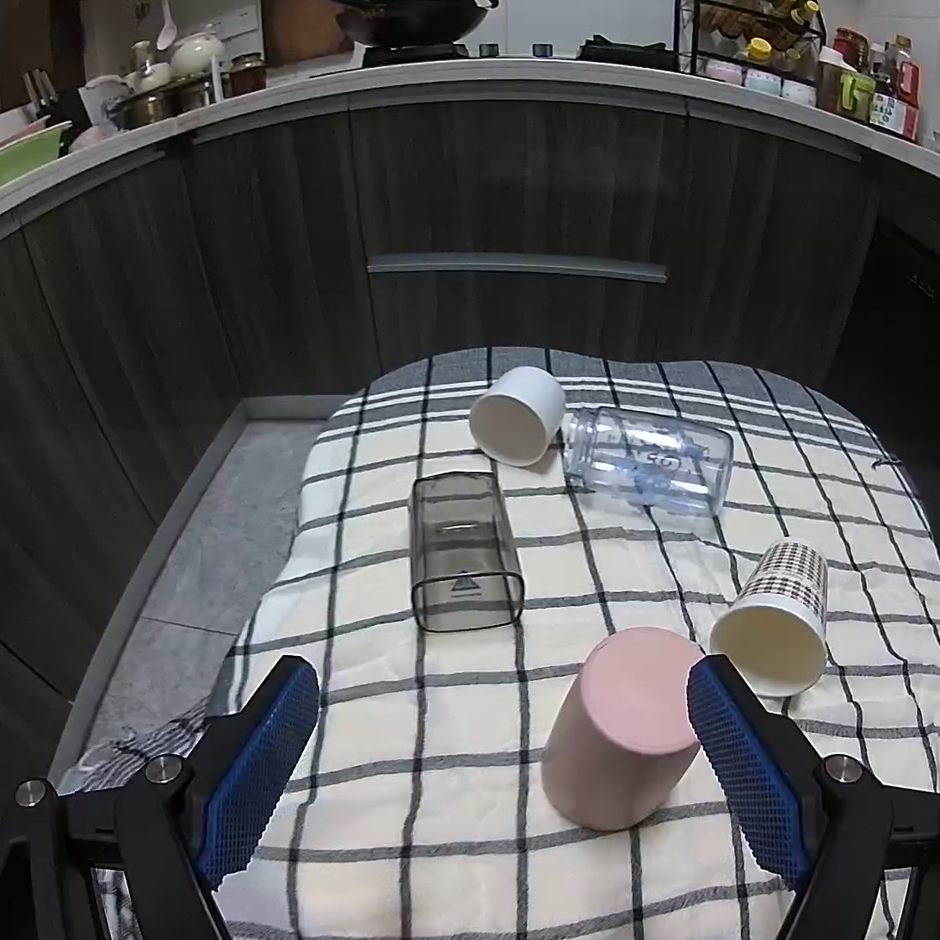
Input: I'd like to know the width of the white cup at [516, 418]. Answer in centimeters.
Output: 6.4 centimeters
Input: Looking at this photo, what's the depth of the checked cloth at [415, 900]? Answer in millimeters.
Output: 216 millimeters
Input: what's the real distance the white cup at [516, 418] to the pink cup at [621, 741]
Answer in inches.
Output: 11.1 inches
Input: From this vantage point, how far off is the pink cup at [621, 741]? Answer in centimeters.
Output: 17.9 centimeters
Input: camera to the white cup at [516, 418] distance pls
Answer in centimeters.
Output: 40.7 centimeters
